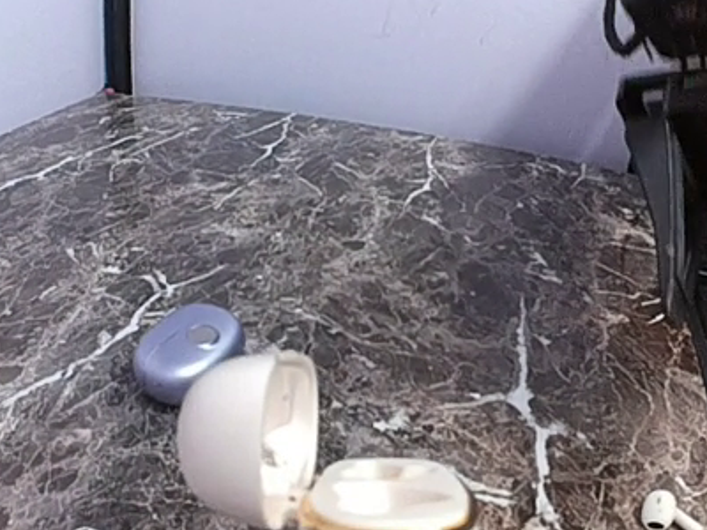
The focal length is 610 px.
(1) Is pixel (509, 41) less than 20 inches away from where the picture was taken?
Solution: No.
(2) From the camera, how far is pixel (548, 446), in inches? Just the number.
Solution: 10.6
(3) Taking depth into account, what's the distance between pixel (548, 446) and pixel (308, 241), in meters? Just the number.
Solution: 0.230
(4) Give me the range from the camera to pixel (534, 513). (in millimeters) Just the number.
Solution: 234
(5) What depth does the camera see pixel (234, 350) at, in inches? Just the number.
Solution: 11.5
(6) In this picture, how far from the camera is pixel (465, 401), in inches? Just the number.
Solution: 11.6
